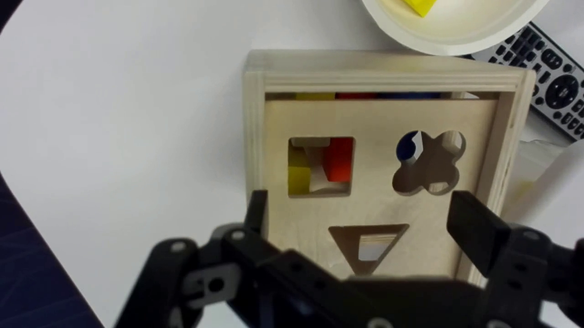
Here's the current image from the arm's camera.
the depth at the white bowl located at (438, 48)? Close to 24.0 centimeters.
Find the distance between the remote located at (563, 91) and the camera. Somewhere near 30.3 centimeters.
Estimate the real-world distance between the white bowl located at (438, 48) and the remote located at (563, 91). About 15.5 centimeters, straight-line.
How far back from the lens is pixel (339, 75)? Roughly 15.9 centimeters.
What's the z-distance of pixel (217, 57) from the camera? 27.9 centimeters.
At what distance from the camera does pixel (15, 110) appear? 27.7 centimeters, roughly.
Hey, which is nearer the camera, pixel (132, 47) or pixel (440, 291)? Pixel (440, 291) is nearer the lens.
